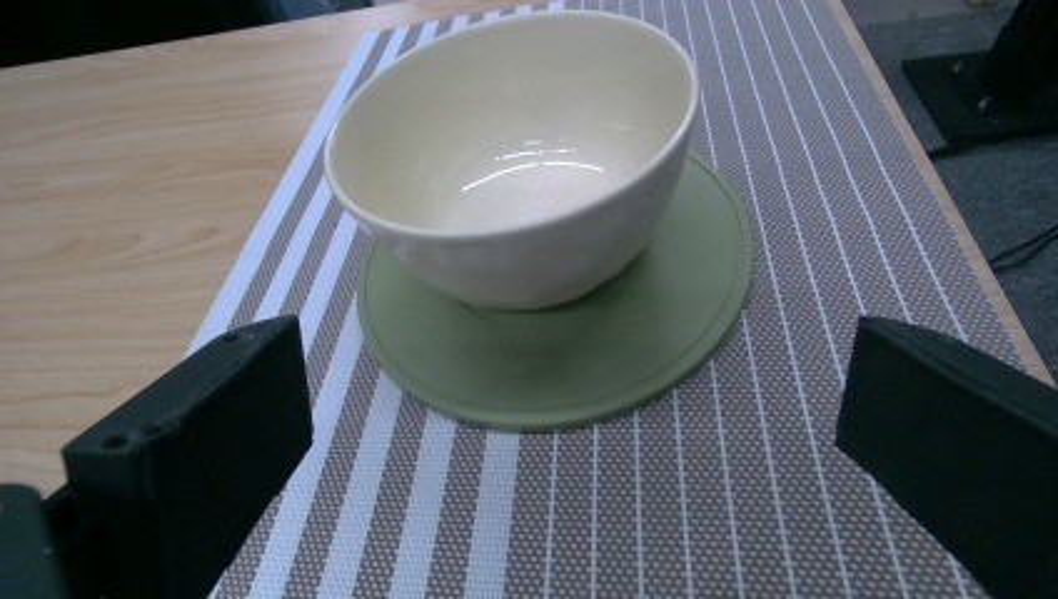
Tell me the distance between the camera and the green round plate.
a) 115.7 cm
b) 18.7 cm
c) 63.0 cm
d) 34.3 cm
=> b
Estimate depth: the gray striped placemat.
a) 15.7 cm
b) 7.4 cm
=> a
